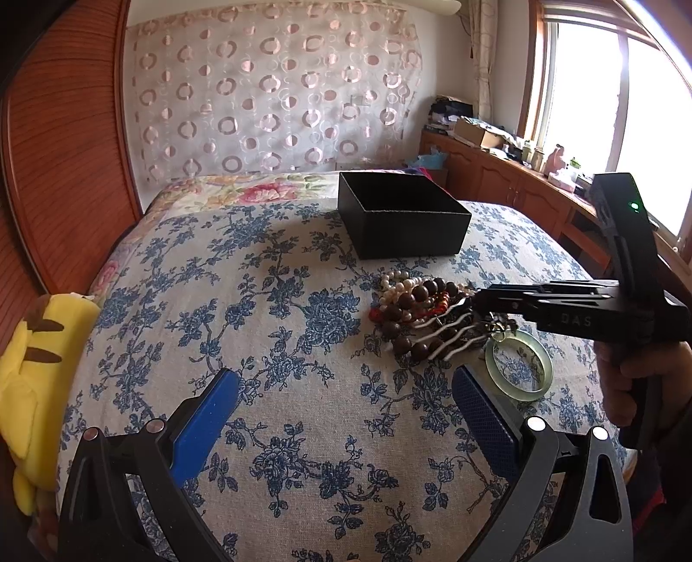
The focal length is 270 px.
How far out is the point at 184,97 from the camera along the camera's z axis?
50.00 inches

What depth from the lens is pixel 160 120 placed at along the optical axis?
4.279 feet

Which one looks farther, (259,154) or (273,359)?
(259,154)

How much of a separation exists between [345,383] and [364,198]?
0.27m

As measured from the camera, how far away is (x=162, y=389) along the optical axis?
152mm

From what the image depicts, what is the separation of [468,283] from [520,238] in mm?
203

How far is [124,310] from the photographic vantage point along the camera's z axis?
0.663 feet

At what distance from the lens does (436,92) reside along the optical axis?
171.7 cm

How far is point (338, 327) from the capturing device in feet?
0.69

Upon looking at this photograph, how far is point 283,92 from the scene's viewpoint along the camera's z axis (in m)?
1.51

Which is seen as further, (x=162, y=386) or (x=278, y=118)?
(x=278, y=118)

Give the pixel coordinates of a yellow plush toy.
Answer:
[30, 376]

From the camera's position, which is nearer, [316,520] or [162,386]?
[316,520]

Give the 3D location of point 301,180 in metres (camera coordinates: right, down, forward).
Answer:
(-0.222, -0.576, 1.242)

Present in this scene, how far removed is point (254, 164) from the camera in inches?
71.82

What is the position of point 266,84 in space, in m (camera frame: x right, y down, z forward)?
(-0.577, -1.520, 1.424)

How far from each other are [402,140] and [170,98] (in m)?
1.92

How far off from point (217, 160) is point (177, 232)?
72.84 inches
